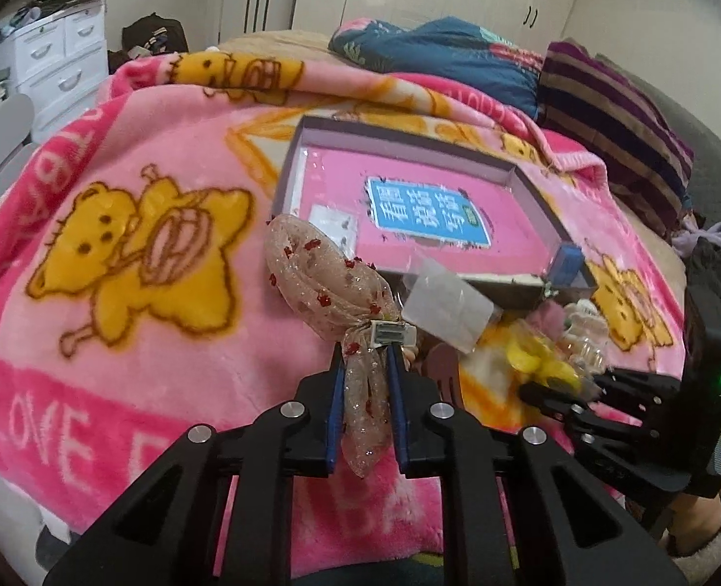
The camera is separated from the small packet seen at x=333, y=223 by 9.4in.
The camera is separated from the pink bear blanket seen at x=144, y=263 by 7.5in.
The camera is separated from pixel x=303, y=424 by 2.9in.
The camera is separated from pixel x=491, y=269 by 10.4in.
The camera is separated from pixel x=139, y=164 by 9.7in.
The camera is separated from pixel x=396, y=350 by 4.3in.
